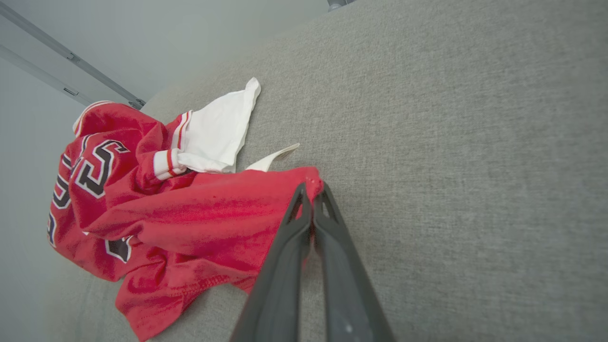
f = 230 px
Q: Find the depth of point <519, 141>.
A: around 11.6 centimeters
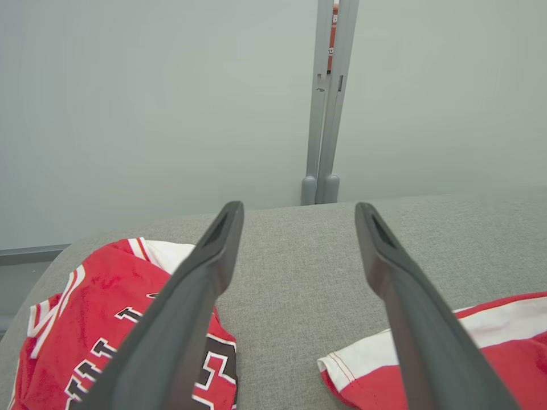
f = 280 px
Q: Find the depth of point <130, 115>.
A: around 60.1 centimeters
